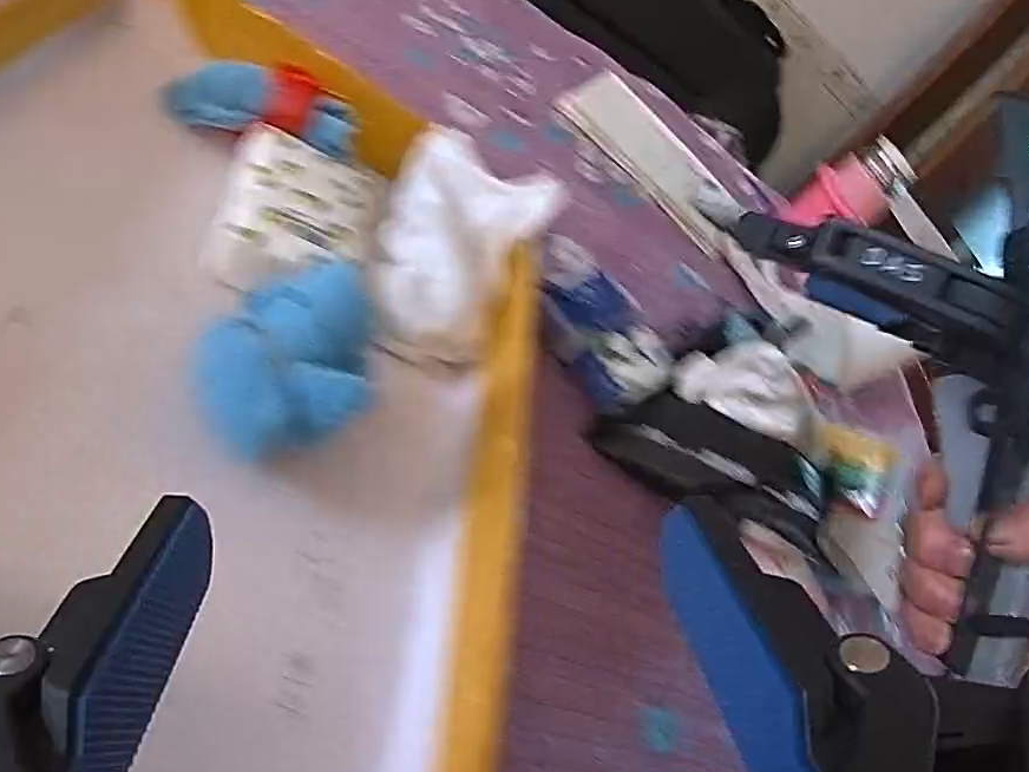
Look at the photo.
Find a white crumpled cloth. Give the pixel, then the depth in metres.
(454, 239), 0.296 m
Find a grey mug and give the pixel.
I don't see a grey mug.
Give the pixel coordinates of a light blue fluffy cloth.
(283, 362)
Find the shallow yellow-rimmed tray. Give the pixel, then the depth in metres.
(502, 463), 0.229 m
